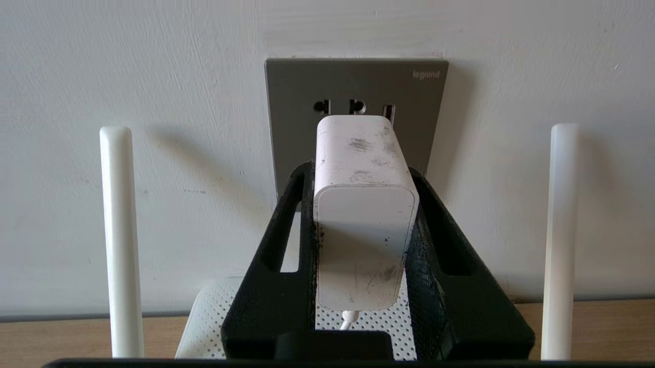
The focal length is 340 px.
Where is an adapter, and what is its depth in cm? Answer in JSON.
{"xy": [364, 214], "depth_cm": 9.5}
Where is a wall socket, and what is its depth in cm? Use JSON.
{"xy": [353, 87], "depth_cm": 16.2}
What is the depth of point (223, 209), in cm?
20.4
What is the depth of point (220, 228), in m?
0.21
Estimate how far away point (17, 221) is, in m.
0.20
